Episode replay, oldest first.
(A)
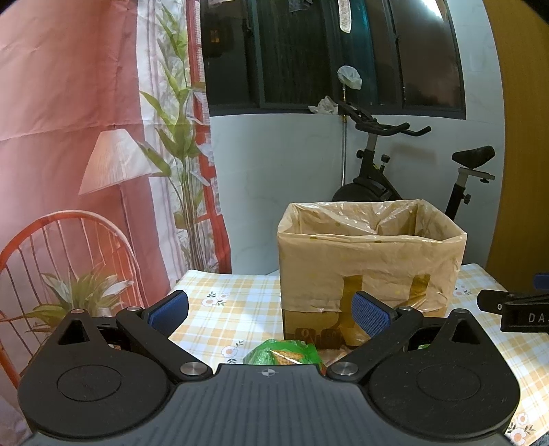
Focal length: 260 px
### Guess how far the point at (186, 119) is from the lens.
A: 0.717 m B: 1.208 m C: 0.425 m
A

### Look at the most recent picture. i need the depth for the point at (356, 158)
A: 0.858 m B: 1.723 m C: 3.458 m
B

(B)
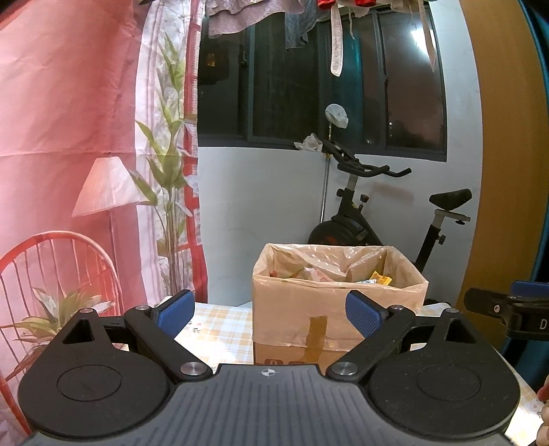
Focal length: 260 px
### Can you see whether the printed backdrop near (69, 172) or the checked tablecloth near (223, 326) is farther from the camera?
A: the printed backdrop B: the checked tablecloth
B

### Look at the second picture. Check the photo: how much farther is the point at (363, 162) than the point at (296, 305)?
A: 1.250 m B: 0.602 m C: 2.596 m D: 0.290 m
A

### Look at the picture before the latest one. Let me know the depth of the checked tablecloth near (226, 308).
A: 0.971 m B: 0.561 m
B

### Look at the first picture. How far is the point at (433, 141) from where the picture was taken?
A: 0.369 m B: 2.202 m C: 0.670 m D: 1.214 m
D

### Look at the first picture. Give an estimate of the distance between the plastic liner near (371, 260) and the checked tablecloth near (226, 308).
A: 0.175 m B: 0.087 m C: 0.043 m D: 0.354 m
D

